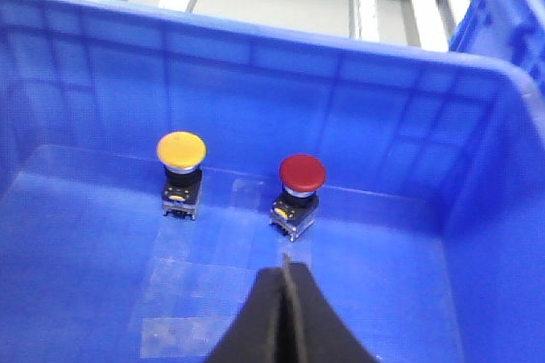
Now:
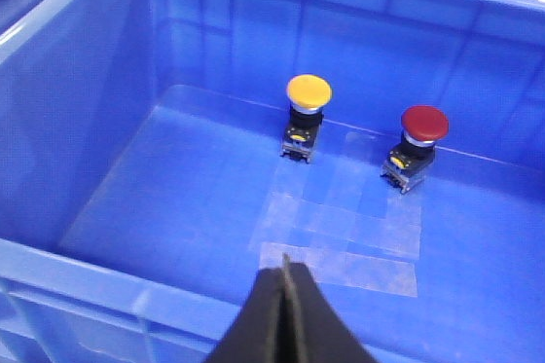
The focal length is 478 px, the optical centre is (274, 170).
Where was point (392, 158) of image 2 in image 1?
[276, 209]
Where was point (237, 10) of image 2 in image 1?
[96, 67]
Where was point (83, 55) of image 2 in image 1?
out of view
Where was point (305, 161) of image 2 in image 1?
[190, 217]
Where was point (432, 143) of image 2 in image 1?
[311, 193]
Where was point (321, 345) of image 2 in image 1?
on the gripper
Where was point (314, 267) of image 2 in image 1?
[203, 338]
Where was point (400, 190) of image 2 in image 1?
[289, 238]
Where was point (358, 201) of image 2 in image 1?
[247, 256]
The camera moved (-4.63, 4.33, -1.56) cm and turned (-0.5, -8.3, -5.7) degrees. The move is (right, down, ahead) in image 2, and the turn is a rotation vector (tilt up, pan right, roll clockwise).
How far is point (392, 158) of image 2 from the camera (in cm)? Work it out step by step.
Same point in image 1: (276, 209)
Lens distortion: small
Corrected for the turn = (276, 209) rotated by (0.5, 8.3, 5.7) degrees = (342, 209)
Disparity in y = 209 - 158 = 51 px
Pixels from centre = 209 - 170 = 39 px
Depth = (focal length * move down - pixels from centre * move ahead) / disparity = (478 * 4.33 - 39 * (-1.56)) / 51 = (2069.74 - (-60.84)) / 51 = 2130.58 / 51 = 41.8 cm
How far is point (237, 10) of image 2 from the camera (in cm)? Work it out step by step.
Same point in image 1: (96, 67)
Lens distortion: small
Corrected for the turn = (96, 67) rotated by (0.5, 8.3, 5.7) degrees = (182, 54)
Disparity in x = 182 - 237 = -55 px
Pixels from centre = 182 - 274 = -92 px
Depth = (focal length * move right - pixels from centre * move ahead) / disparity = (478 * (-4.63) - (-92) * (-1.56)) / (-55) = (-2213.14 - 143.52) / (-55) = -2356.66 / (-55) = 42.8 cm
